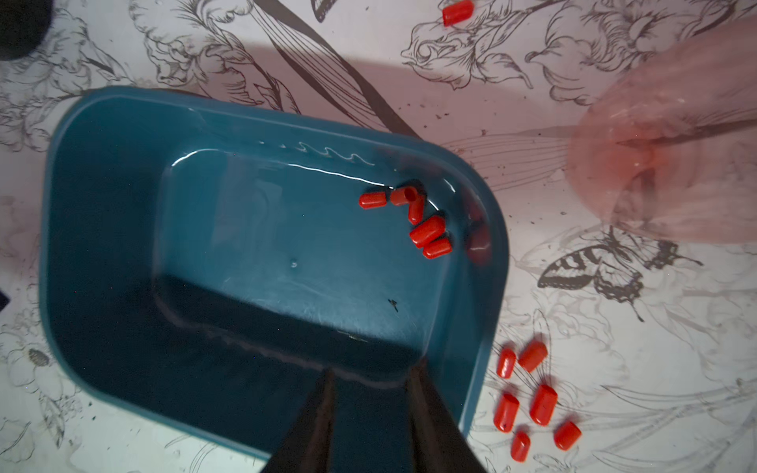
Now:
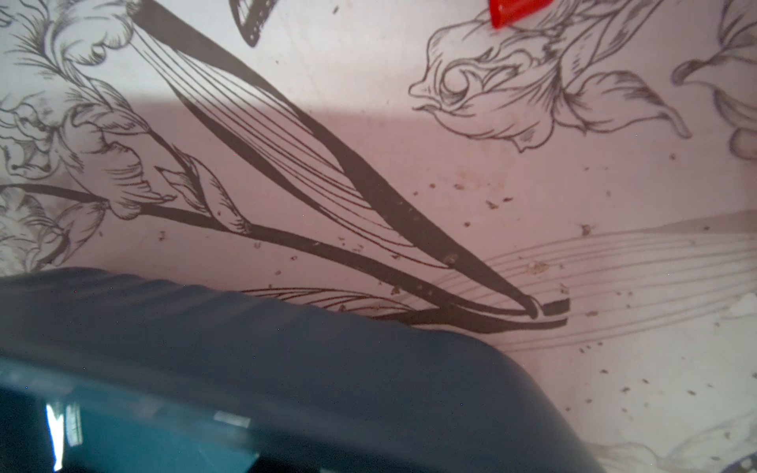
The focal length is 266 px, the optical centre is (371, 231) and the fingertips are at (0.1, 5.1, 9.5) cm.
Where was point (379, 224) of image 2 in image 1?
[379, 124]
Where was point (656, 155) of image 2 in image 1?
[517, 96]
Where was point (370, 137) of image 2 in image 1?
[379, 76]
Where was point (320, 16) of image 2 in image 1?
[358, 10]
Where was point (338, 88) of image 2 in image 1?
[363, 49]
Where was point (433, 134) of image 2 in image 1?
[411, 77]
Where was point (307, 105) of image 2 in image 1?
[346, 56]
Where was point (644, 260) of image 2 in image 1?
[511, 149]
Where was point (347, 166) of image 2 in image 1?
[364, 91]
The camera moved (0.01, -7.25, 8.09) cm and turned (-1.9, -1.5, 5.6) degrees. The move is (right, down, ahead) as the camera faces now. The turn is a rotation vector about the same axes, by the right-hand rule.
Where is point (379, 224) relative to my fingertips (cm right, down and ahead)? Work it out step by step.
Same point in image 1: (379, 124)
Lens distortion: small, but non-square pixels can throw off triangulation
Estimated depth ≈ 9.9 cm
Right of the camera = (x − centre x) × depth ÷ focal length = (379 − 371) × 9.9 ÷ 266 = 0.3 cm
Down from the camera = (y − centre y) × depth ÷ focal length = (224 − 231) × 9.9 ÷ 266 = -0.3 cm
From the fingertips = (right, down, depth) − fingertips = (0.3, -0.3, 9.9) − (0.1, 5.1, 9.5) = (0.2, -5.4, 0.4) cm
Is that point where the fingertips would close? no
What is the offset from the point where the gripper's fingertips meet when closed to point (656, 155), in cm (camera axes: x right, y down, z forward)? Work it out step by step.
Same point in image 1: (517, 96)
Lens distortion: small
With the camera's turn undone = (517, 96) rotated by (1.9, 1.5, -5.6) degrees = (514, 68)
Parallax in x = 514 − 656 = -142 px
Pixels from centre = 514 − 371 = 143 px
Depth = (focal length × move right − pixels from centre × move ahead) ÷ parallax = (266 × 0.01 − 143 × 8.09) ÷ (-142) = (2.66 − 1156.87) ÷ (-142) = -1154.21 ÷ (-142) = 8.1 cm
Right of the camera = (x − centre x) × depth ÷ focal length = (656 − 371) × 8.1 ÷ 266 = 8.7 cm
Down from the camera = (y − centre y) × depth ÷ focal length = (155 − 231) × 8.1 ÷ 266 = -2.3 cm
From the fingertips = (right, down, depth) − fingertips = (8.7, -2.3, 8.1) − (0.1, 5.1, 9.5) = (8.6, -7.4, -1.4) cm
Is that point where the fingertips would close? no
